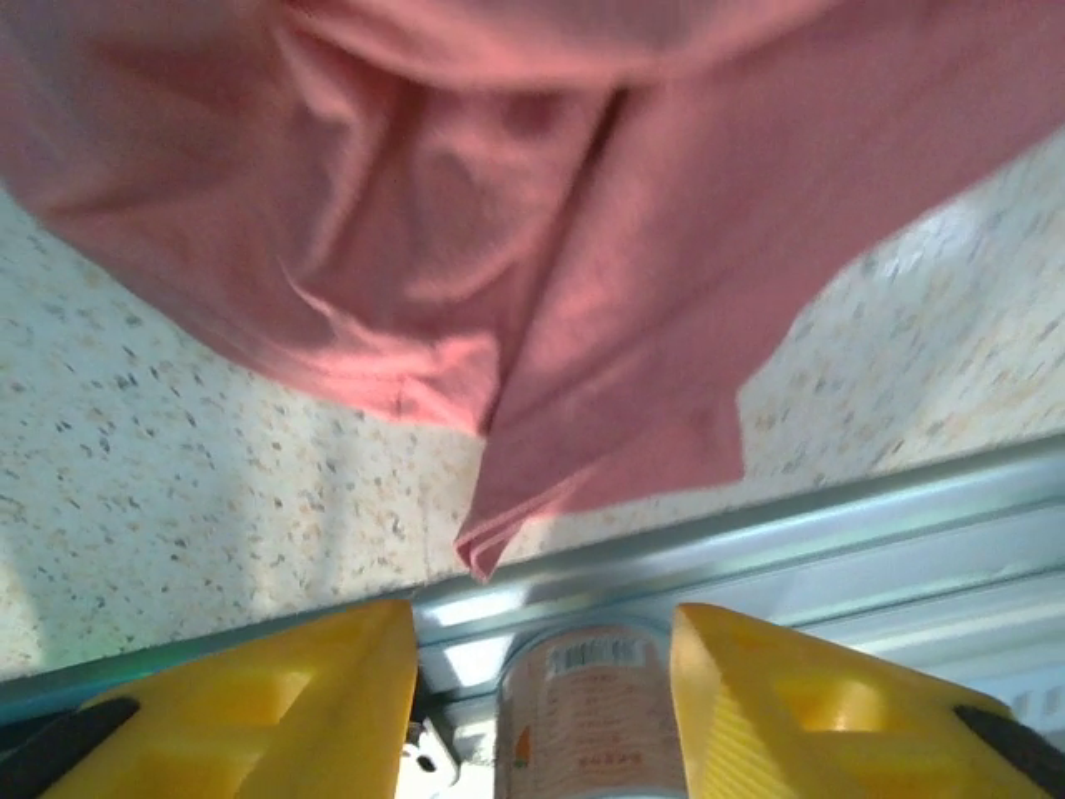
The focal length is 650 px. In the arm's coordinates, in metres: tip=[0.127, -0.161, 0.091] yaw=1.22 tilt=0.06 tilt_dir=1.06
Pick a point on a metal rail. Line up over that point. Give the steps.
Metal rail: pixel (866, 533)
Where the gripper would land: (526, 394)
Gap right in the image ~ 0.100 m
Gap up in the image ~ -0.051 m
Image right, in the arm's axes = (cos(yaw), sin(yaw)) = (cos(1.22), sin(1.22)) = (0.344, 0.939)
Image up, in the arm's axes = (-sin(yaw), cos(yaw)) = (-0.939, 0.344)
Move = gap right * image right + gap up * image up = 0.100 * (0.344, 0.939) + (-0.051) * (-0.939, 0.344) = (0.082, 0.076) m
New position = tip + move = (0.127, -0.161) + (0.082, 0.076) = (0.209, -0.085) m
Length of the move = sqrt(0.082**2 + 0.076**2) = 0.112 m
Lined up already (within 0.02 m)? 0.112 >= 0.02, so no
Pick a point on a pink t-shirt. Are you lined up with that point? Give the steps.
Pink t-shirt: pixel (549, 250)
Where the gripper would land: (526, 394)
Gap right in the image ~ 0.005 m
Gap up in the image ~ 0.035 m
Image right, in the arm's axes = (cos(yaw), sin(yaw)) = (cos(1.22), sin(1.22)) = (0.344, 0.939)
Image up, in the arm's axes = (-sin(yaw), cos(yaw)) = (-0.939, 0.344)
Move = gap right * image right + gap up * image up = 0.005 * (0.344, 0.939) + 0.035 * (-0.939, 0.344) = (-0.031, 0.017) m
New position = tip + move = (0.127, -0.161) + (-0.031, 0.017) = (0.096, -0.144) m
Length of the move = sqrt((-0.031)**2 + 0.017**2) = 0.035 m
Lined up (within 0.02 m)? 0.035 >= 0.02, so no
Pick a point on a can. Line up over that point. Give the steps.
Can: pixel (591, 708)
Where the gripper would land: (526, 394)
Gap right in the image ~ 0.014 m
Gap up in the image ~ -0.077 m
Image right, in the arm's axes = (cos(yaw), sin(yaw)) = (cos(1.22), sin(1.22)) = (0.344, 0.939)
Image up, in the arm's axes = (-sin(yaw), cos(yaw)) = (-0.939, 0.344)
Move = gap right * image right + gap up * image up = 0.014 * (0.344, 0.939) + (-0.077) * (-0.939, 0.344) = (0.077, -0.013) m
New position = tip + move = (0.127, -0.161) + (0.077, -0.013) = (0.204, -0.174) m
Length of the move = sqrt(0.077**2 + (-0.013)**2) = 0.078 m
Lined up already (within 0.02 m)? 0.078 >= 0.02, so no
